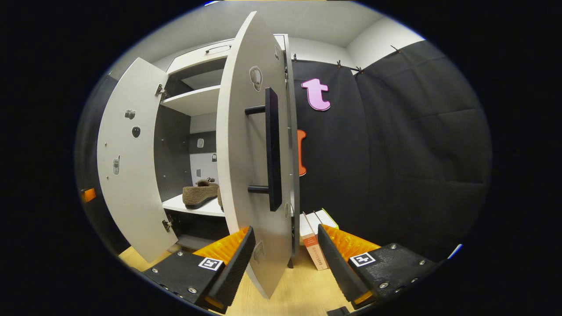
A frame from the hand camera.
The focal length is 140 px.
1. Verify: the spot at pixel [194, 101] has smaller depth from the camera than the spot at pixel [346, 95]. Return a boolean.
true
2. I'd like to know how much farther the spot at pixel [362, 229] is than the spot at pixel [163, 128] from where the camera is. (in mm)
444 mm
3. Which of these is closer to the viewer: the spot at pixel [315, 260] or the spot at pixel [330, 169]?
the spot at pixel [315, 260]
